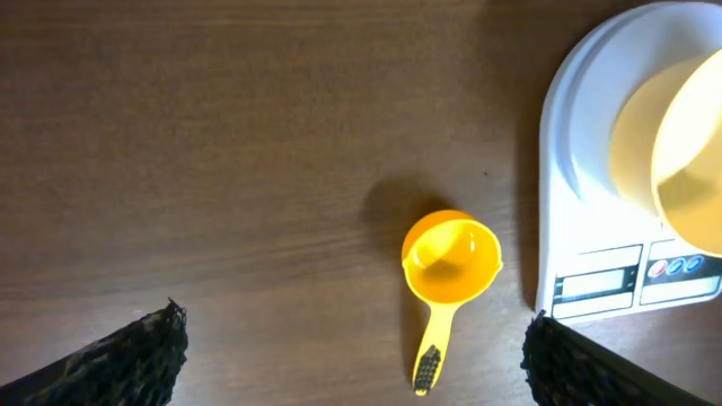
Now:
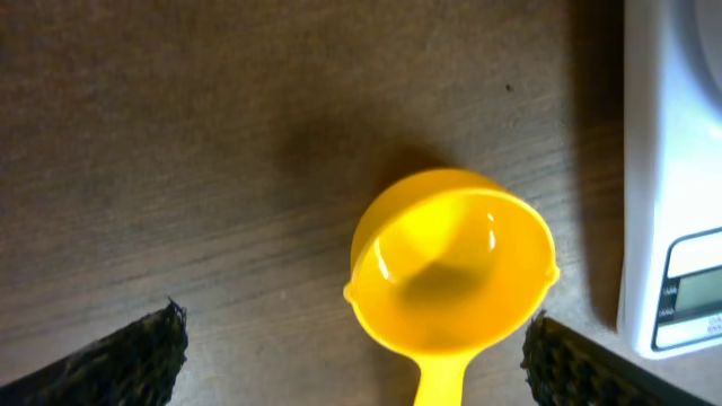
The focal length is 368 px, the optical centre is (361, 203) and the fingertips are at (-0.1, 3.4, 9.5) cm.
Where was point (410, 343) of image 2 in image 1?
[428, 296]
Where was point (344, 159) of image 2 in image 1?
[402, 199]
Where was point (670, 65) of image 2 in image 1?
[553, 173]
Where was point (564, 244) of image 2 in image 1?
[510, 257]
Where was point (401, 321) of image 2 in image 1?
[424, 285]
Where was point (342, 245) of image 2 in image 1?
[394, 245]
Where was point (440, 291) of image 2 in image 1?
[443, 273]
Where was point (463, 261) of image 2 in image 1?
[455, 259]
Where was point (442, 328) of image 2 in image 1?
[443, 291]
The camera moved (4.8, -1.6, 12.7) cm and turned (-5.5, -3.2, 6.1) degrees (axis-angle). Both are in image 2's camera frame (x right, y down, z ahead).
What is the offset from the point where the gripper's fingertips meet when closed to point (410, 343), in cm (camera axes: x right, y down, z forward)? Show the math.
Match in image 1: (428, 296)
Lens distortion: small
Without the rotation = (428, 296) rotated by (5.5, 3.2, -6.1) degrees = (456, 252)
Parallax in y = 252 - 343 = -91 px
Pixels from centre = 252 - 203 = 49 px
Depth = (focal length × move down - pixels from centre × move ahead) / parallax = (368 × (-1.6) - 49 × 12.7) / (-91) = (-588.8 - 622.3) / (-91) = -1211.1 / (-91) = 13.3 cm
Right of the camera = (x - centre x) × depth / focal length = (410 - 361) × 13.3 / 368 = 1.8 cm
Down from the camera = (y - centre y) × depth / focal length = (343 - 203) × 13.3 / 368 = 5.1 cm
From the fingertips = (right, down, depth) - fingertips = (1.8, 5.1, 13.3) - (-0.1, 3.4, 9.5) = (1.9, 1.7, 3.8) cm
Between the fingers? no
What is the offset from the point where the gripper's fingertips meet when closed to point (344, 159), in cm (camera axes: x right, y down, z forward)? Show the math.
Match in image 1: (402, 199)
Lens distortion: small
Without the rotation = (402, 199) rotated by (5.5, 3.2, -6.1) degrees = (421, 158)
Parallax in x = 421 - 344 = 77 px
Pixels from centre = 421 - 361 = 60 px
Depth = (focal length × move right - pixels from centre × move ahead) / parallax = (368 × 4.8 - 60 × 12.7) / 77 = (1766.4 - 762) / 77 = 1004.4 / 77 = 13.0 cm
Right of the camera = (x - centre x) × depth / focal length = (344 - 361) × 13.0 / 368 = -0.6 cm
Down from the camera = (y - centre y) × depth / focal length = (159 - 203) × 13.0 / 368 = -1.6 cm
From the fingertips = (right, down, depth) - fingertips = (-0.6, -1.6, 13.0) - (-0.1, 3.4, 9.5) = (-0.5, -5.0, 3.5) cm
Between the fingers? no
